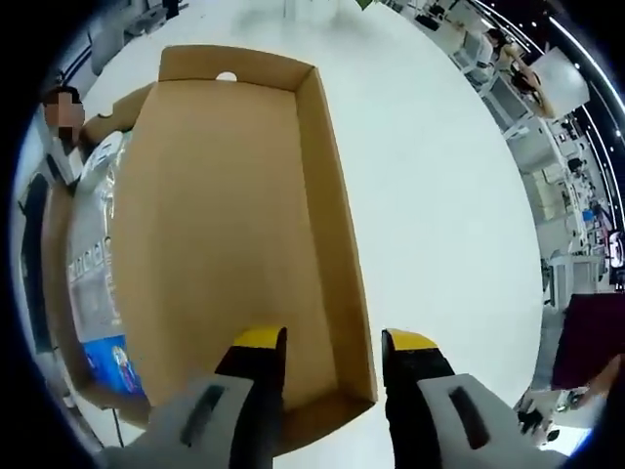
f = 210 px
Q1. How do the table at (439, 195) and the raised lid at (225, 195) compare, which is closer to the camera? Answer in a sentence.
A1. The raised lid is in front.

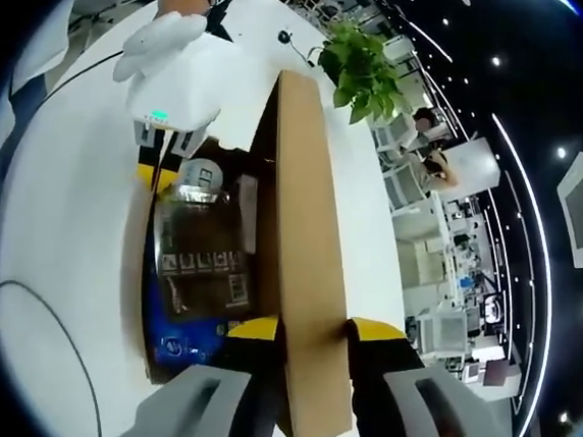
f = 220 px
Q2. How do the green plant at (366, 71) and the surface at (287, 76) compare, which is closer to the camera? Answer in a sentence.
A2. The surface at (287, 76) is in front.

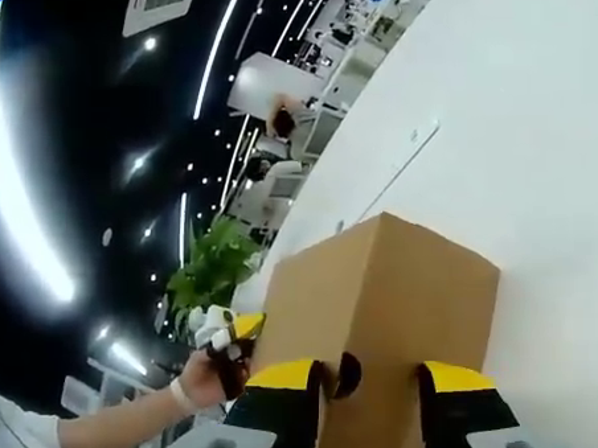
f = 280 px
Q3. How do the surface at (269, 226) and the green plant at (209, 268) compare, which is closer to the camera? Answer in a sentence.
A3. The green plant at (209, 268) is in front.

